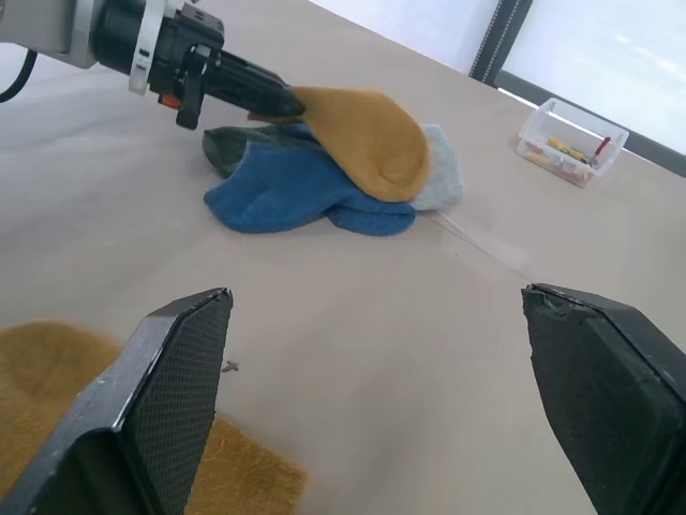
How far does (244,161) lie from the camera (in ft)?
1.01

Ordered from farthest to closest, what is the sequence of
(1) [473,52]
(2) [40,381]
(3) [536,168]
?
(1) [473,52], (3) [536,168], (2) [40,381]

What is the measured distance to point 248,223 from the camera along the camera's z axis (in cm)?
28.8

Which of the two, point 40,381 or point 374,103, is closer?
point 40,381

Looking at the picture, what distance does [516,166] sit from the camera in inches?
18.58

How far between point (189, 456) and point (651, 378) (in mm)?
75

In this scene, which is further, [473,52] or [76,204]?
[473,52]

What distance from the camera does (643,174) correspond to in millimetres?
535

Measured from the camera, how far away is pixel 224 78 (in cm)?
28.1

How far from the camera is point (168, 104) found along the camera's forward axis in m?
0.29

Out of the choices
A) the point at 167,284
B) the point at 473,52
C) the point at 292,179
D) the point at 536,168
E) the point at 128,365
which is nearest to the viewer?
the point at 128,365

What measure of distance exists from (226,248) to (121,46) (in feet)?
0.46

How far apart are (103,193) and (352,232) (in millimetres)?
177

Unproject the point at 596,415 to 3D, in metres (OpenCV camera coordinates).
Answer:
(0.043, 0.027, 0.070)

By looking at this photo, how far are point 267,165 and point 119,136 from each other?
131mm

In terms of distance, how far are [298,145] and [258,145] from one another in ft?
0.16

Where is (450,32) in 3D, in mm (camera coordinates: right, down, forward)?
(222, -437, 815)

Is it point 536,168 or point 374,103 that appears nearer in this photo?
point 374,103

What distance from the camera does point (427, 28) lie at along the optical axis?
32.69 inches

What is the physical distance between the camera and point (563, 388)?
8.0cm

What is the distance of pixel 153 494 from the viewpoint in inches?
2.41

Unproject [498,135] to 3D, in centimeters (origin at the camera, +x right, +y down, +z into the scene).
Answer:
(20.3, -15.1, 52.4)
